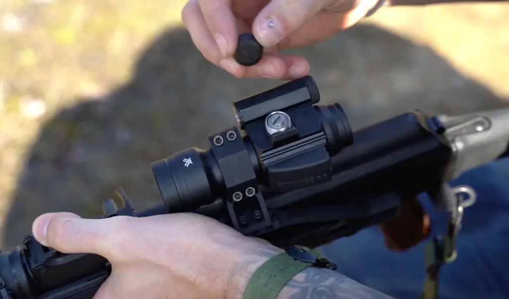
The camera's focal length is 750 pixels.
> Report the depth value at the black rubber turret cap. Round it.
48 centimeters
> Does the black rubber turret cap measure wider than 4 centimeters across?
No
